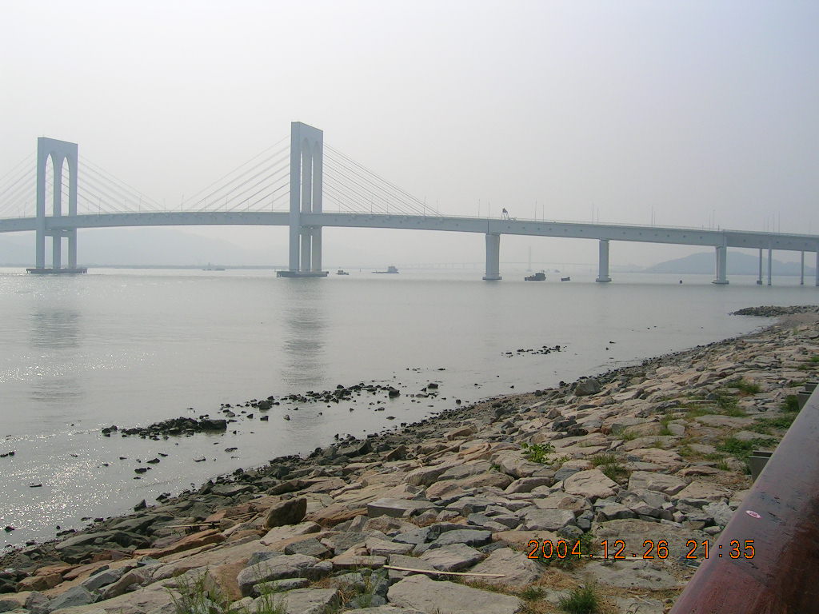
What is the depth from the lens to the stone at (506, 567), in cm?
599.2
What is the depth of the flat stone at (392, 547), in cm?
739.2
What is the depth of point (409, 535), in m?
7.63
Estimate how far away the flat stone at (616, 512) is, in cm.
721.4
